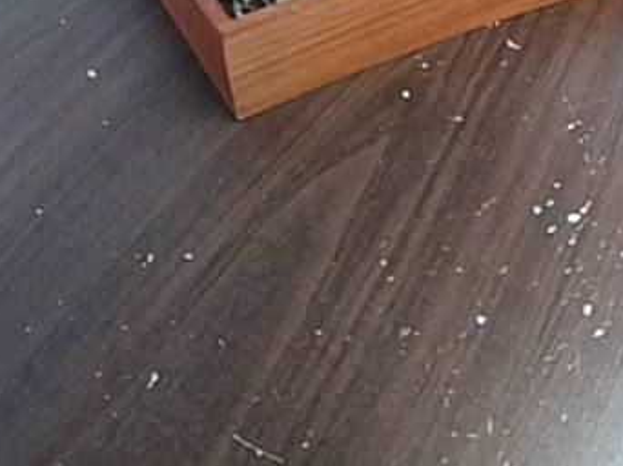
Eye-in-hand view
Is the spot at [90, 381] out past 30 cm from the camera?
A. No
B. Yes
A
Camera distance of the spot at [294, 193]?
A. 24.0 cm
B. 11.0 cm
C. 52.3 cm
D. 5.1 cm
A
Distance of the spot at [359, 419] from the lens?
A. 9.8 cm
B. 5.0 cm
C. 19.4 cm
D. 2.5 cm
C
